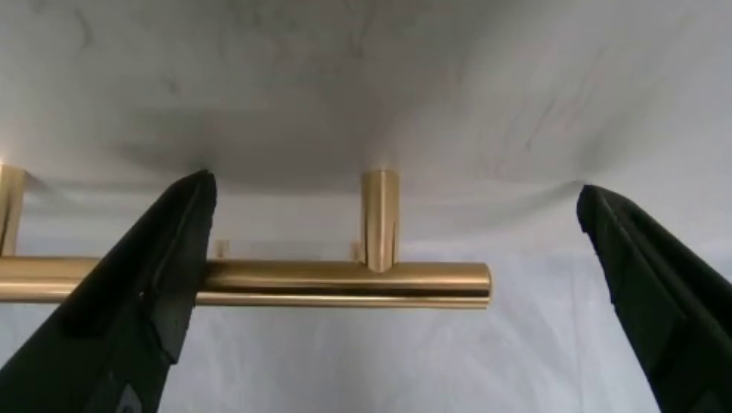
Prompt: In this picture, how far from the camera is the surface at (212, 391)?
[1] 112 centimetres
[2] 54 centimetres
Response: 2

Prompt: Depth reading at the surface at (635, 391)?
[1] 31 centimetres
[2] 55 centimetres
[3] 97 centimetres
[4] 18 centimetres
Response: 2

Prompt: How far into the scene is the surface at (438, 390), counting from the camera?
[1] 205 centimetres
[2] 54 centimetres
[3] 106 centimetres
Response: 2

Prompt: Distance of the surface at (476, 327) from the lens?
[1] 32 centimetres
[2] 19 centimetres
[3] 55 centimetres
Response: 3

Prompt: I'd like the distance from the camera to the surface at (250, 344).
[1] 94 centimetres
[2] 54 centimetres
Response: 2

